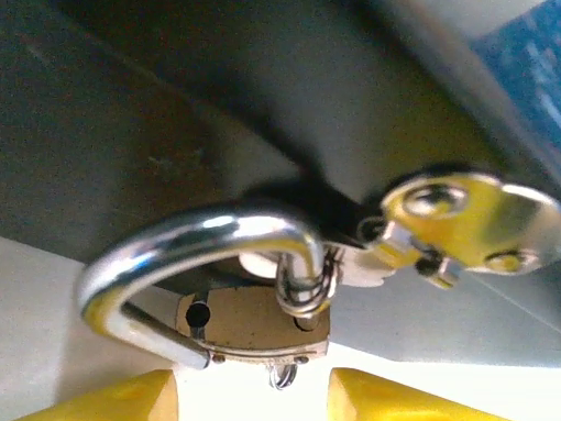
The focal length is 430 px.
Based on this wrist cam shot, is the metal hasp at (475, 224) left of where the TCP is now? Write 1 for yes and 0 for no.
0
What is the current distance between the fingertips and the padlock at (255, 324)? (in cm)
1.4 cm.
